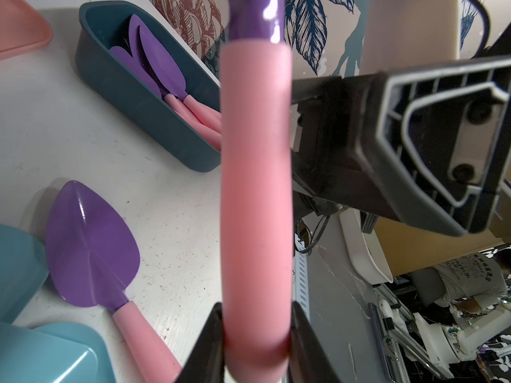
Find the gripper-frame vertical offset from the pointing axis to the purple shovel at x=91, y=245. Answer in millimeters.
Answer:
down 39
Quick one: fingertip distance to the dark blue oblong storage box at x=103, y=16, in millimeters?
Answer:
371
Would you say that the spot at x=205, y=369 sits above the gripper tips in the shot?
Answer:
no
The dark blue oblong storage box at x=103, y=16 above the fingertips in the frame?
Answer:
yes
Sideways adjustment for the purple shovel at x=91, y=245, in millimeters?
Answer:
left 145
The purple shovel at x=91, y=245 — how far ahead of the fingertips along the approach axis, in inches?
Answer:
3.4
